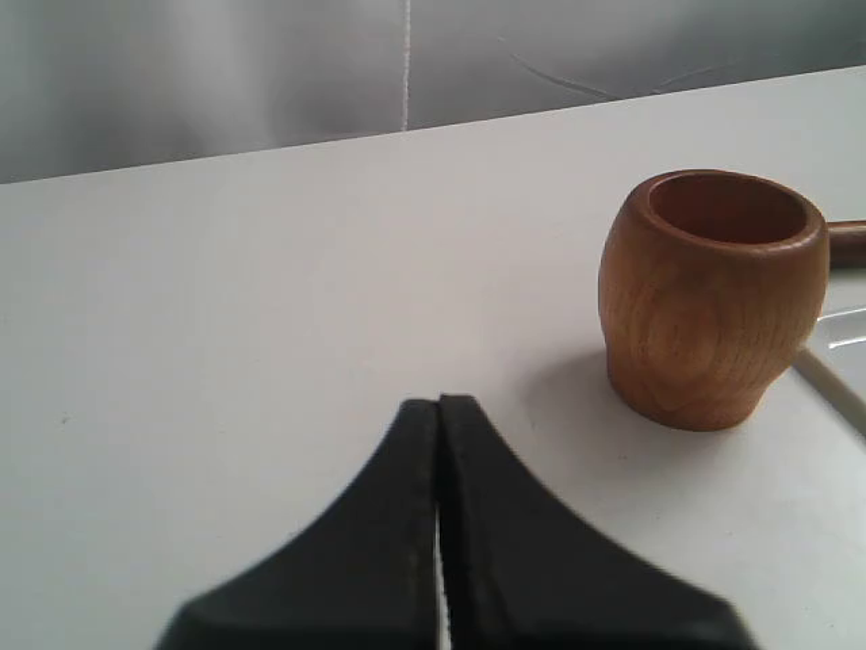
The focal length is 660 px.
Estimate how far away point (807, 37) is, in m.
0.799
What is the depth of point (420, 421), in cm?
10.6
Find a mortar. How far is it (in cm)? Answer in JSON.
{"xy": [711, 298], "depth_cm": 27.4}
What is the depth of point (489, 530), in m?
0.073
